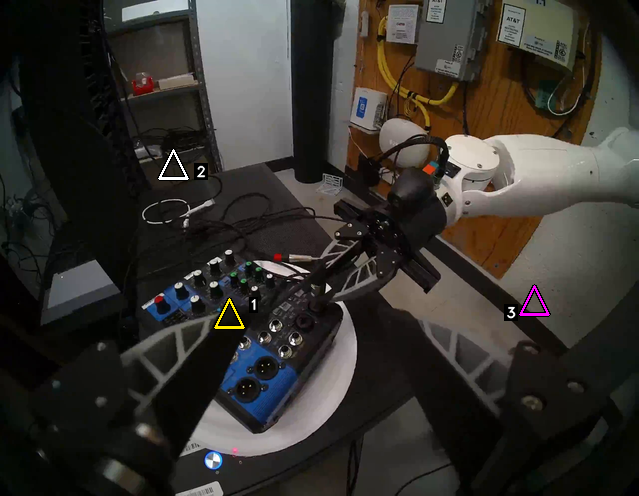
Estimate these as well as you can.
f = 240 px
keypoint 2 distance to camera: 53.0 in.
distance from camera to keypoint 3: 35.9 in.
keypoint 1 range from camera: 4.2 in.
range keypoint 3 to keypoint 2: 77.7 in.
